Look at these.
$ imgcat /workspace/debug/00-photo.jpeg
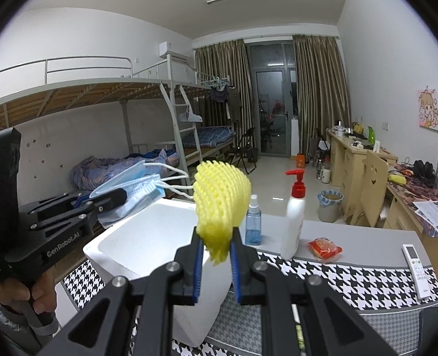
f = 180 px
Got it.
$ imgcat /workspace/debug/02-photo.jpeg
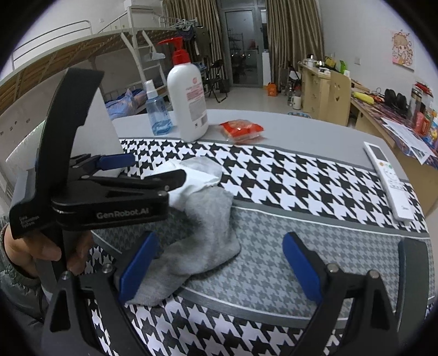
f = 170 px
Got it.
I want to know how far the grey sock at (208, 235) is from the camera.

About 14.0 cm

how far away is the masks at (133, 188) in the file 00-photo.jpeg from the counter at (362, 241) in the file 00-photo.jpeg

About 52.6 cm

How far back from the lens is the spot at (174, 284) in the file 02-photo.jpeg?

About 12.5 cm

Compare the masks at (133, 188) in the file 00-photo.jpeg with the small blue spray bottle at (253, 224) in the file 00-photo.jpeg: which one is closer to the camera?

The masks

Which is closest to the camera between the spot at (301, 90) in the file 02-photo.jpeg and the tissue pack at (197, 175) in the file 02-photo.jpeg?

The tissue pack at (197, 175) in the file 02-photo.jpeg

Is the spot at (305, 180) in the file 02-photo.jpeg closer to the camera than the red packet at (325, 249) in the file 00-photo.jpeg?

Yes

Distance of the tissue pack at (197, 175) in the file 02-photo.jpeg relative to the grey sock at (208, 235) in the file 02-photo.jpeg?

About 10.4 cm

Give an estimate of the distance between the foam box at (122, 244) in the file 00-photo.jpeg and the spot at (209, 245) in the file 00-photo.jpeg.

About 21.0 cm

